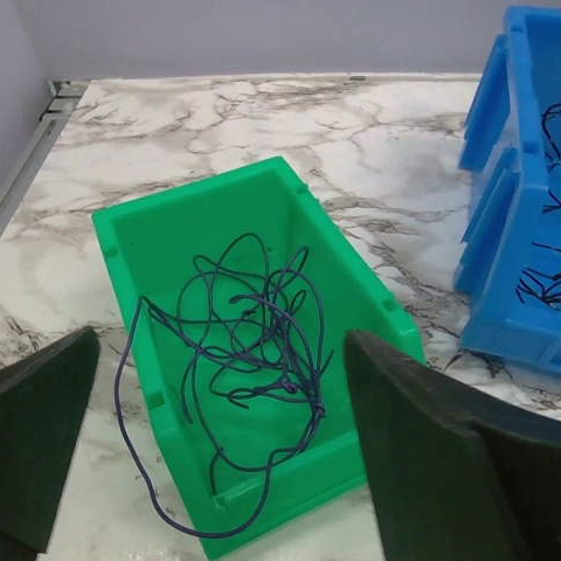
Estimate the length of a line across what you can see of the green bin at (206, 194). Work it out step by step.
True size: about 18.4 cm
Edge pixels: (223, 174), (322, 503)
Size in the image = sqrt((322 - 223)^2 + (503 - 174)^2) = 344 px
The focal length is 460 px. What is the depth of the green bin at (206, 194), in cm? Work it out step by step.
Distance from the camera = focal length * true size / size in the image = 460 * 18.4 / 344 = 24.6 cm
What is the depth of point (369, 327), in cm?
22.4
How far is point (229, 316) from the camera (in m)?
0.30
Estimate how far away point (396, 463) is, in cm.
10.4
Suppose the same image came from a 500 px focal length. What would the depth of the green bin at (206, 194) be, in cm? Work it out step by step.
Distance from the camera = focal length * true size / size in the image = 500 * 18.4 / 344 = 26.7 cm
